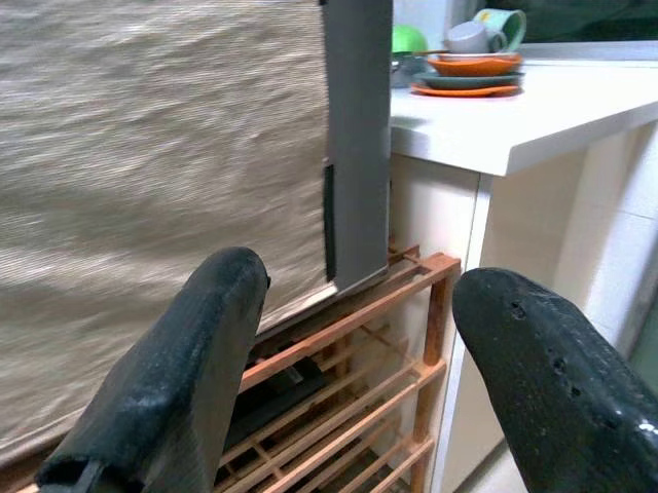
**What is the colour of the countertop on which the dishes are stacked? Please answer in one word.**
White

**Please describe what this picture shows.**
The picture shows two dark gripper fingers in front of a slatted reddish-brown rack and a large crinkled beige panel, with stacked dishes and cups on a white countertop at the upper right.

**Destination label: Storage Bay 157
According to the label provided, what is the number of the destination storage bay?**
The destination is storage bay 157.

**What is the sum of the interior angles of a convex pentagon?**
The interior angles of a convex pentagon sum to 540 degrees.

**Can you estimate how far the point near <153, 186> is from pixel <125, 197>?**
About 1.9 cm apart.

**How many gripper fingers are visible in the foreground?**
Two gripper fingers are visible.

